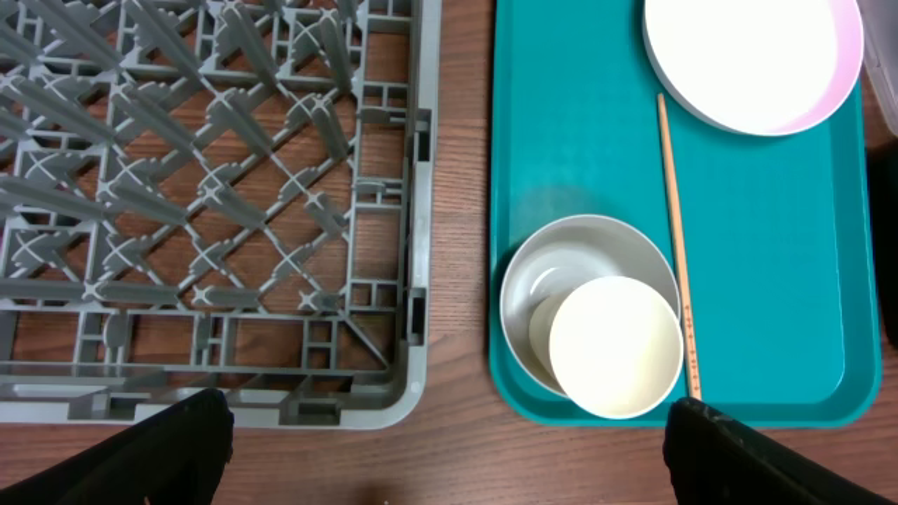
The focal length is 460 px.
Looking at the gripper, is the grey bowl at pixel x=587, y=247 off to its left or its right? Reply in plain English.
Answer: Right!
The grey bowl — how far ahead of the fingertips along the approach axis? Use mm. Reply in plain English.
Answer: 224 millimetres.
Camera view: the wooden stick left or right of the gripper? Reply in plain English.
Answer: The answer is right.
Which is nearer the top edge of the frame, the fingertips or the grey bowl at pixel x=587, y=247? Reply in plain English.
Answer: The grey bowl at pixel x=587, y=247 is nearer the top of the frame than the fingertips.
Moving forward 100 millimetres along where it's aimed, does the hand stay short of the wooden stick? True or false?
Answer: true
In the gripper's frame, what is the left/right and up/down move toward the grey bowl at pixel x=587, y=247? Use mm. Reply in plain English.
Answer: Move 98 millimetres to the right and 67 millimetres down.
